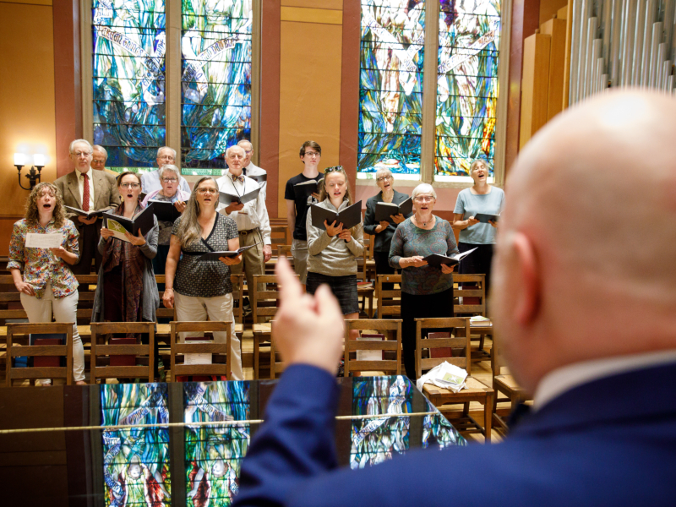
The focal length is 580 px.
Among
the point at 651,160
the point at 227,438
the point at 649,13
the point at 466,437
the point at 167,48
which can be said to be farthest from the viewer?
the point at 167,48

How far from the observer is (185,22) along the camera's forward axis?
855 centimetres

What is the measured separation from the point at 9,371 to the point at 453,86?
7.80m

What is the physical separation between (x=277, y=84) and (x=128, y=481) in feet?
23.4

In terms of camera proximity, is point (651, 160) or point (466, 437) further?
point (466, 437)

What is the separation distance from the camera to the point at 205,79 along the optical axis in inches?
342

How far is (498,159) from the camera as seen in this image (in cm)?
945

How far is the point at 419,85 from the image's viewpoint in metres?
9.25

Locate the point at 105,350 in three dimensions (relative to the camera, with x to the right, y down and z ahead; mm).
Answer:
(-1449, 602, 3592)

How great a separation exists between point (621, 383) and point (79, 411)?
2.77m

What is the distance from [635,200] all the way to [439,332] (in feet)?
12.4

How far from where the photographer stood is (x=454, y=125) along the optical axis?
9.40 m

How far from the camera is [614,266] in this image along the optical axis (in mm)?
406

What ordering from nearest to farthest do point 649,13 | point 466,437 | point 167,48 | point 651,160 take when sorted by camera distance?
point 651,160 → point 466,437 → point 649,13 → point 167,48

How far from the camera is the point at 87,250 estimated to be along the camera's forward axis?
18.5 ft

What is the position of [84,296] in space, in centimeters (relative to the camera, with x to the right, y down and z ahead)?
(-215, 36, 491)

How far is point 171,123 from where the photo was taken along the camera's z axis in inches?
336

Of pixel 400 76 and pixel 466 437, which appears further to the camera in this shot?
pixel 400 76

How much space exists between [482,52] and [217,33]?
421 centimetres

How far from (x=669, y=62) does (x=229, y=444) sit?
5485mm

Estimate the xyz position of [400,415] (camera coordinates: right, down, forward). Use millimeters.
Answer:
(290, 755, 2691)

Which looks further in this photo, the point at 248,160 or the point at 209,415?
the point at 248,160

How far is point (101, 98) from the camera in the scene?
8.43 meters
